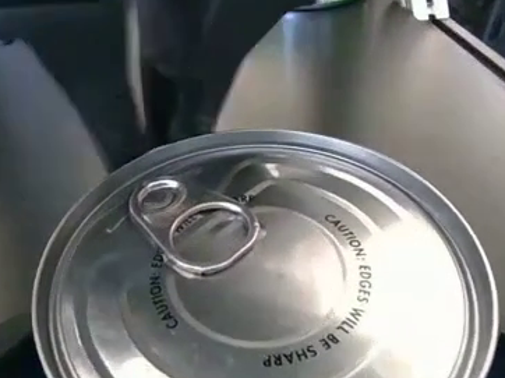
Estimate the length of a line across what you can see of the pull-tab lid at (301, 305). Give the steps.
Real size: about 7.9 cm
Endpoints: (32, 305), (495, 305)
Size in the image = 495 - 32 = 463 px
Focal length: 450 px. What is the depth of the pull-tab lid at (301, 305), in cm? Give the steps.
Distance = focal length * real size / size in the image = 450 * 7.9 / 463 = 7.7 cm
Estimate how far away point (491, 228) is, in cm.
14.3
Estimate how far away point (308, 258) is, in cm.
8.4
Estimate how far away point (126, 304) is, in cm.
8.1
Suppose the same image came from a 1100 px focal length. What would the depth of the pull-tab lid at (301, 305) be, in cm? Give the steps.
Distance = focal length * real size / size in the image = 1100 * 7.9 / 463 = 18.8 cm
